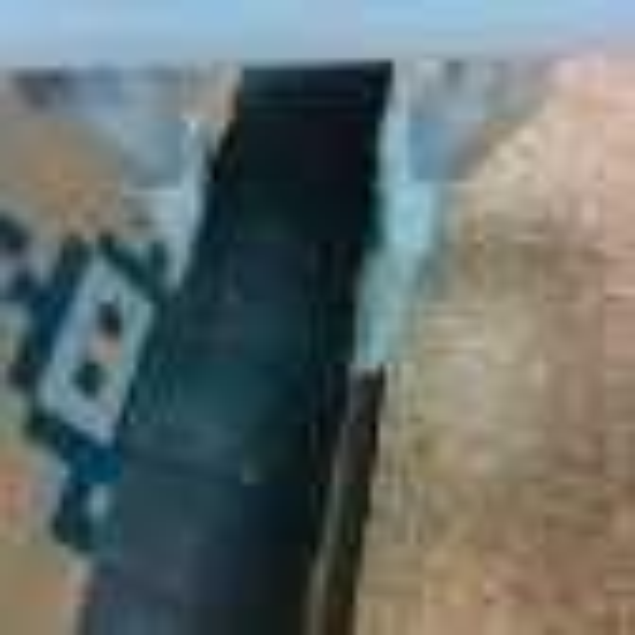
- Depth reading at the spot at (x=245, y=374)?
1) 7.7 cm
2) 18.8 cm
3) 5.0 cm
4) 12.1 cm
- 4) 12.1 cm
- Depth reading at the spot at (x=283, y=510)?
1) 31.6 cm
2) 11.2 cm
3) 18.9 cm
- 2) 11.2 cm
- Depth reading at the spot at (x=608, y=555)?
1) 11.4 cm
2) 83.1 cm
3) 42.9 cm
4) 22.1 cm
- 4) 22.1 cm
